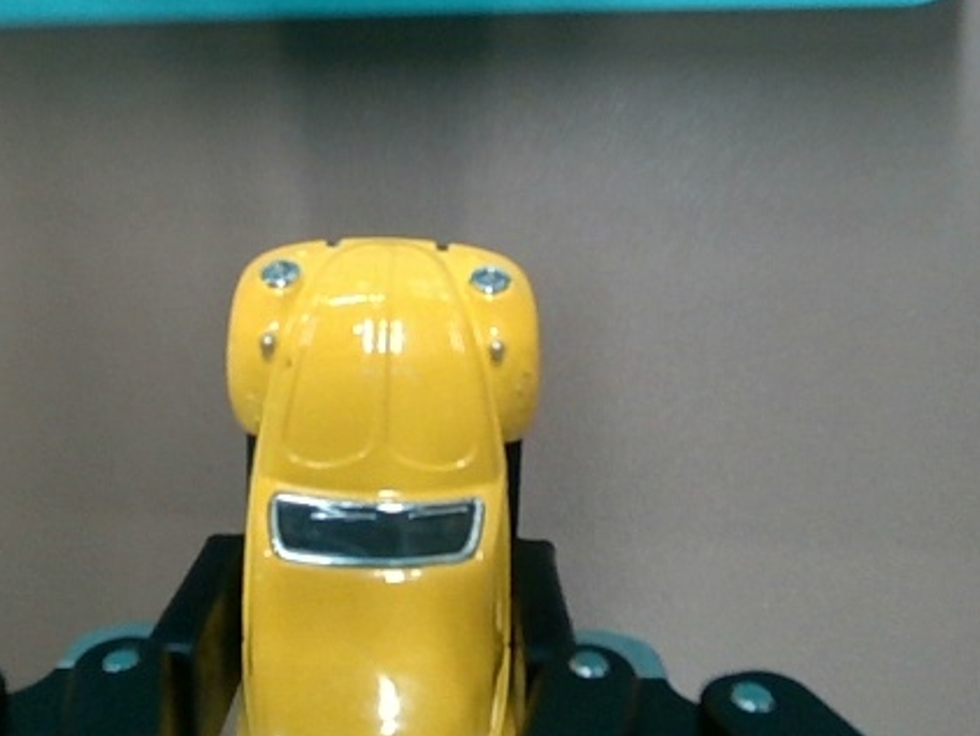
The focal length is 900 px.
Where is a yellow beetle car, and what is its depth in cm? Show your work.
Position in the image: (384, 358)
Edge pixels: (247, 534), (509, 534)
Size in pixels = 509 − 247 = 262 px
Real size ≈ 4.0 cm
Distance = focal length × real size / size in pixels = 900 × 4.0 / 262 = 13.7 cm
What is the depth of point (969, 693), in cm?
27.2
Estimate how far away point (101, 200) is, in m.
0.289
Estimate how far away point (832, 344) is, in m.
0.270
